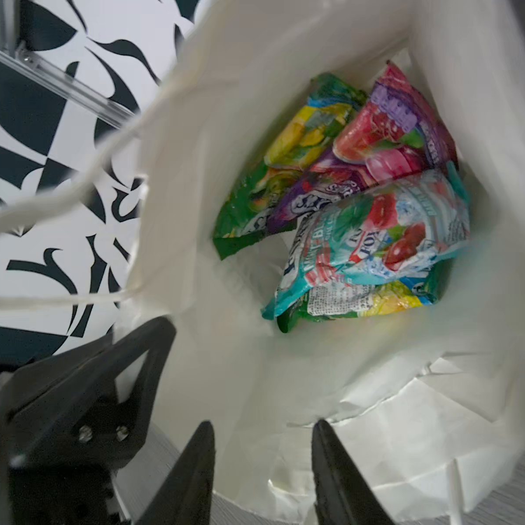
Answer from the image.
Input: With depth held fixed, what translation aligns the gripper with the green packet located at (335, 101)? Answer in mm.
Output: Right: 52 millimetres, then up: 91 millimetres.
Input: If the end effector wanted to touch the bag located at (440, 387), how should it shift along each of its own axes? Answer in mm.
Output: Right: 88 millimetres, then down: 27 millimetres, then forward: 41 millimetres.
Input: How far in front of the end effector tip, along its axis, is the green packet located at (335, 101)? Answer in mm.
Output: About 166 millimetres.
